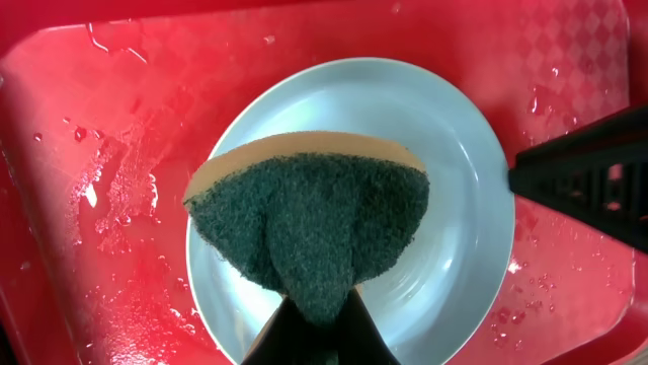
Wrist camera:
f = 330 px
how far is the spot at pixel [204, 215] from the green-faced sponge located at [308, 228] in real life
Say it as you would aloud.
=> twenty-three millimetres
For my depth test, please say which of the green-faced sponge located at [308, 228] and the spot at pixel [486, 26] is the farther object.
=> the spot at pixel [486, 26]
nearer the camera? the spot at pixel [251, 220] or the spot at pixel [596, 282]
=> the spot at pixel [251, 220]
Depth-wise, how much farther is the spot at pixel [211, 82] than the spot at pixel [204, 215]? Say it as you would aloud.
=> ninety millimetres
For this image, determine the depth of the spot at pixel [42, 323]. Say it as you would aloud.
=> one hundred forty-nine millimetres
